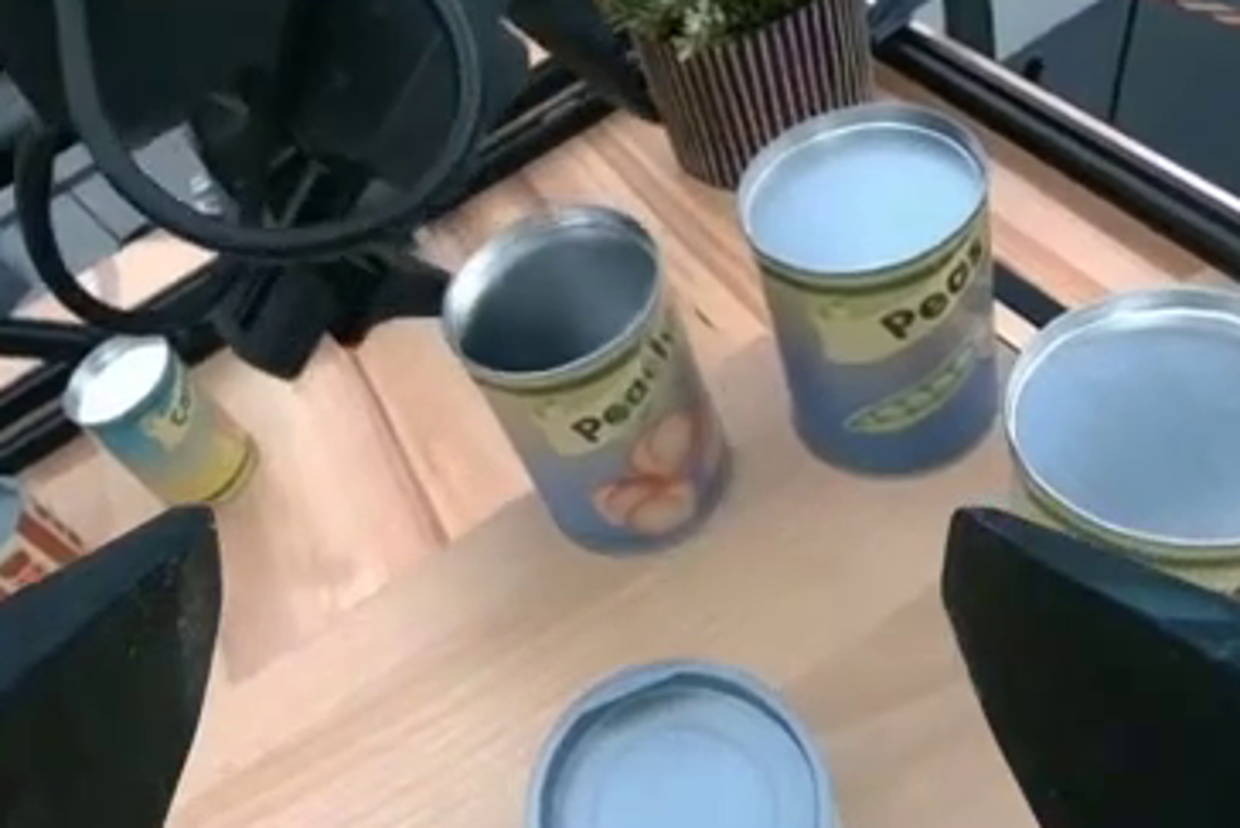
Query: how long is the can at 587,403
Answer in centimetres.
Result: I'd put the can at 587,403 at 12 centimetres.
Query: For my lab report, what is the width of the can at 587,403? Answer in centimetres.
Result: Close to 6 centimetres.
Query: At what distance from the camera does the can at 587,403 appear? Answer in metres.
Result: 0.32 metres from the camera.
